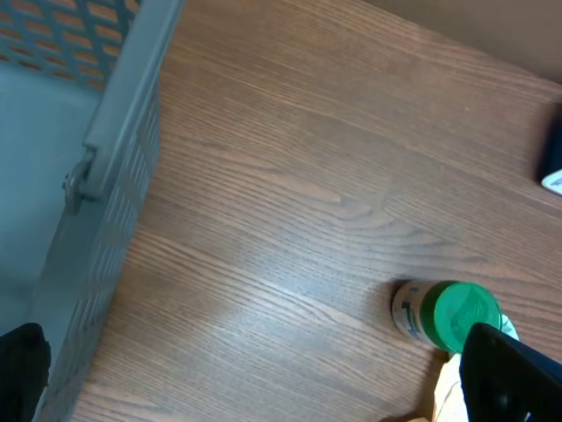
which way does the green-lidded jar at (438, 308) need to move to get to the basket at (8, 138)? left or right?
Answer:
left
If the robot picked up the green-lidded jar at (438, 308) and carried it over to the basket at (8, 138), would it move up or down in the image?
Answer:
up
